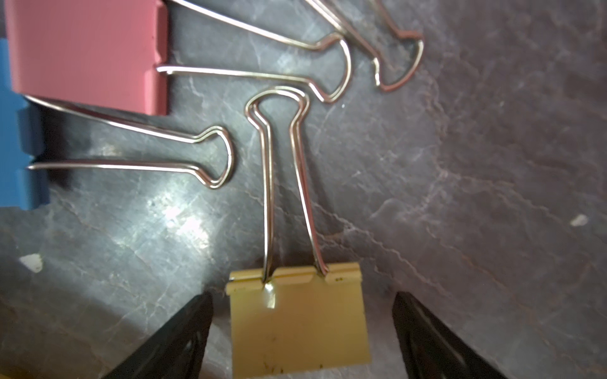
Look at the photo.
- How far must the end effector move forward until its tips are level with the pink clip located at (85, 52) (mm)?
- 16 mm
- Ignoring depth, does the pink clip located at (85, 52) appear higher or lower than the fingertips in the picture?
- higher
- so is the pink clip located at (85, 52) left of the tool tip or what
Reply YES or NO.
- YES
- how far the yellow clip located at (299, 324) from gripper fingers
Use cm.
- 1.7 cm
